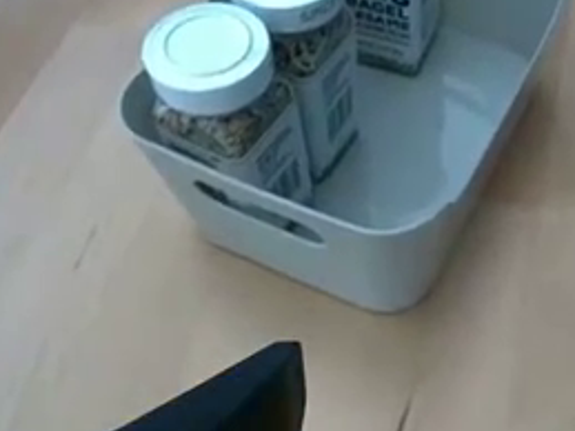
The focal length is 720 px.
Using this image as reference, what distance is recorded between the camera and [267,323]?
0.33 metres

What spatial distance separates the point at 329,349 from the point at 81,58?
0.23 meters

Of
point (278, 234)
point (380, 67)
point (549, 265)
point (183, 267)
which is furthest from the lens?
point (380, 67)

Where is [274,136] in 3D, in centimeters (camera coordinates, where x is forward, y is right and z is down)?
(29.7, -0.4, -3.1)

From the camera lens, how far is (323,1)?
28.3 cm

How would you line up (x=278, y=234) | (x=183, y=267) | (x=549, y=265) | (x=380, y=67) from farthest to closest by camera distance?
(x=380, y=67), (x=183, y=267), (x=549, y=265), (x=278, y=234)

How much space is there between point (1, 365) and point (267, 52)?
7.24 inches

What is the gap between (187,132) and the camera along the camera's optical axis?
28.7cm

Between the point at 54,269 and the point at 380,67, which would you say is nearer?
the point at 54,269

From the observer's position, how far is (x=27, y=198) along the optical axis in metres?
0.39

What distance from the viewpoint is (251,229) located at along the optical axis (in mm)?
312

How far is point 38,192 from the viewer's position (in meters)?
0.39

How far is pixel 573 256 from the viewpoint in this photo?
32.5 cm

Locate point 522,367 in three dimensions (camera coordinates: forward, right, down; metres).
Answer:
(0.300, 0.102, 0.067)

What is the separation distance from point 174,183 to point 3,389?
0.381 feet

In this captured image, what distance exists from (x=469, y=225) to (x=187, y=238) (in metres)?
0.14

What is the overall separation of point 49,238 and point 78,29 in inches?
5.60

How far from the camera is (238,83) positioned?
0.26 metres

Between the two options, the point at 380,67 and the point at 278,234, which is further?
the point at 380,67

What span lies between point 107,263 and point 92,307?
0.076ft

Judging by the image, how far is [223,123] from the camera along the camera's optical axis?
0.28 m

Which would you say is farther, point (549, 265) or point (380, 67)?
point (380, 67)

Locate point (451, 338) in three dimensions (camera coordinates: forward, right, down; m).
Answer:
(0.312, 0.073, 0.055)
